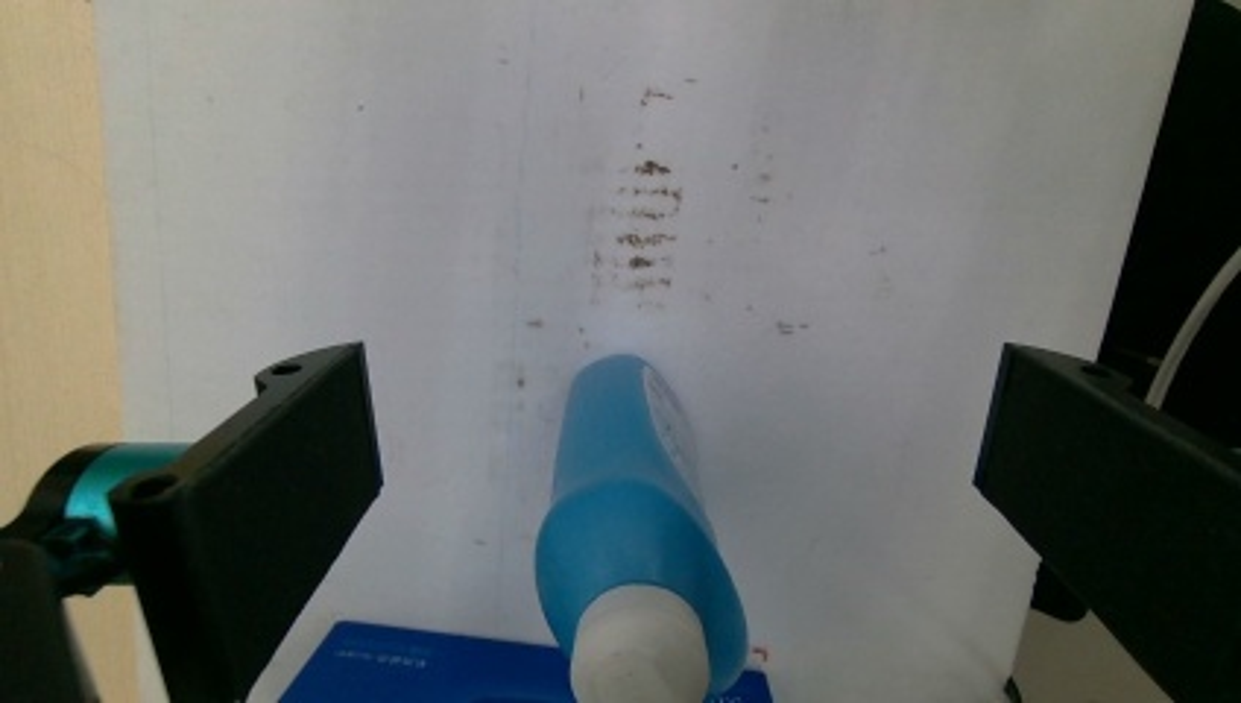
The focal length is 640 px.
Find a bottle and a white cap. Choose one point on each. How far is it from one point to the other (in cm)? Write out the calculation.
Bottle: pixel (639, 601), depth ~ 15.2 cm
White cap: pixel (639, 645), depth ~ 14.2 cm
Difference in the image plane ~ 0.6 cm
Depth difference = 15.2 - 14.2 = 1.0 cm
Total distance = sqrt(difference in the image plane**2 + depth difference**2) = sqrt(0.6**2 + 1.0**2) = 1.2 cm
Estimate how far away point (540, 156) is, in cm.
30.6
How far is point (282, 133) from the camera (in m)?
0.30
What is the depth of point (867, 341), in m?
0.32
